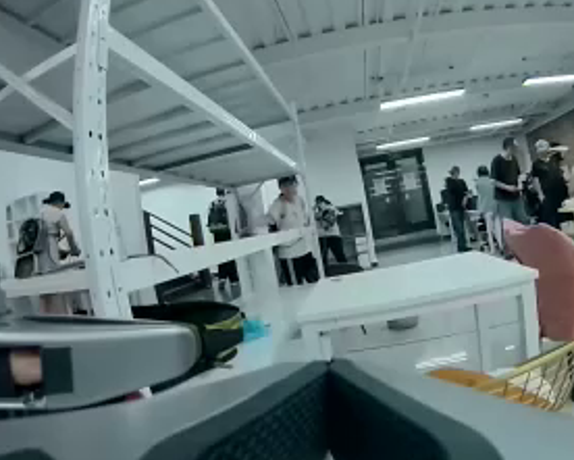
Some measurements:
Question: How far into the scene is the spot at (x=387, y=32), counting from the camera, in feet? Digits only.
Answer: 8.5

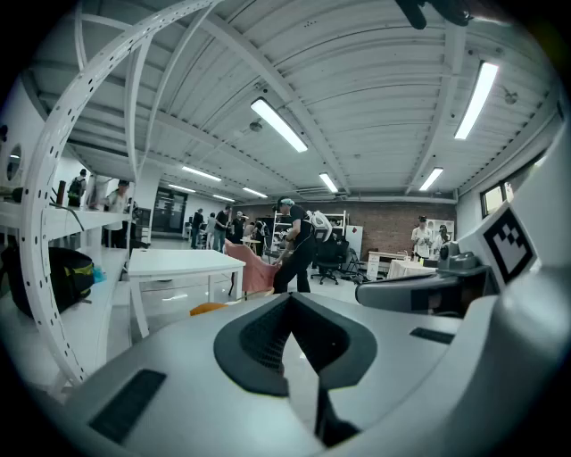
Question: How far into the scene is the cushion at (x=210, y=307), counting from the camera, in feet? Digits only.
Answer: 2.2

